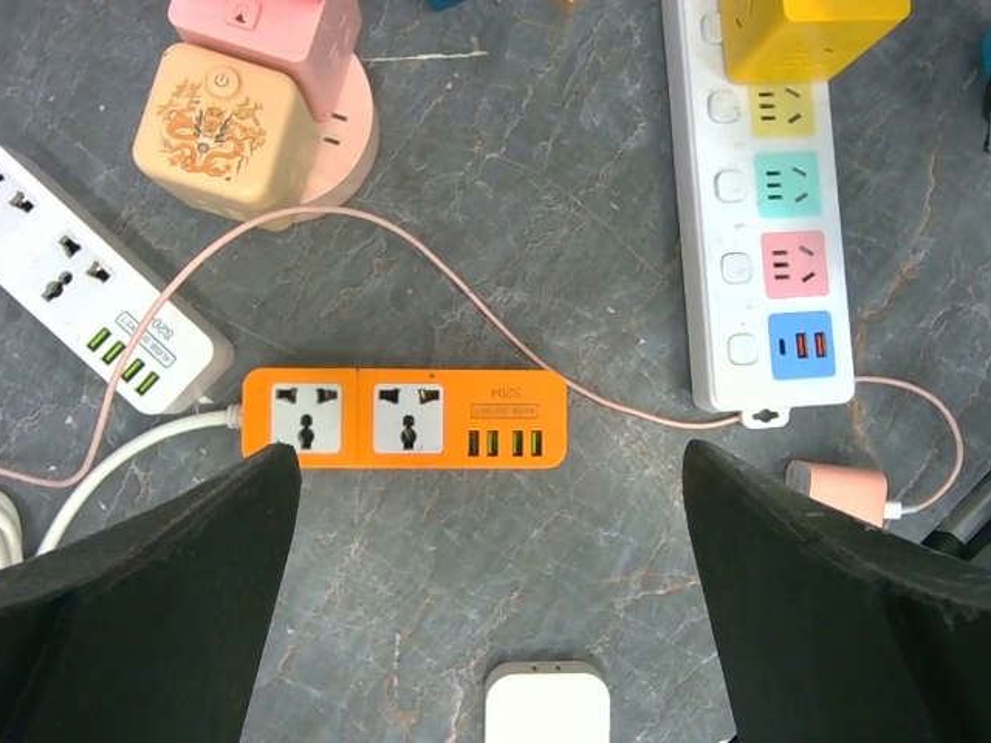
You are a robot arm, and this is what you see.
Projected onto the approach axis, the distance from the fingertips to the pink charger near (x=844, y=488) comes to 3.7 in.
The white strip near (x=62, y=271) is positioned to the gripper's left.
The arm's lateral step to align the jaws with the white charger near (x=545, y=705) is 1.1 in to the right.
To reach the pink charger near (x=844, y=488), the hand has to go right.
The fingertips would draw level with the white charger near (x=545, y=705) after a forward move of 0.2 in.
To be in line with the orange power strip near (x=403, y=418), the fingertips should slide 1.7 in to the left.
